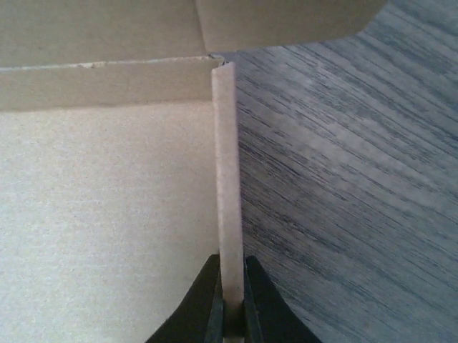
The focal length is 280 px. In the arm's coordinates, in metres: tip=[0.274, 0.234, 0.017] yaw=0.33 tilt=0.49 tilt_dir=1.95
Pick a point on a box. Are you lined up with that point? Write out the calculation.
Box: at (119, 194)
Going straight down, the gripper lands at: (232, 272)
Gap right in the image ≈ -0.041 m
Gap up in the image ≈ 0.026 m
Image right, in the arm's axes = (cos(yaw), sin(yaw)) = (cos(0.33), sin(0.33)) = (0.946, 0.324)
Image up, in the arm's axes = (-sin(yaw), cos(yaw)) = (-0.324, 0.946)
Move = gap right × image right + gap up × image up = -0.041 × (0.946, 0.324) + 0.026 × (-0.324, 0.946) = (-0.047, 0.011) m
Target = tip + move = (0.274, 0.234) + (-0.047, 0.011) = (0.227, 0.245) m
Length of the move = √((-0.047)² + 0.011²) = 0.048 m
Lined up (within 0.02 m)? 0.048 ≥ 0.02, so no
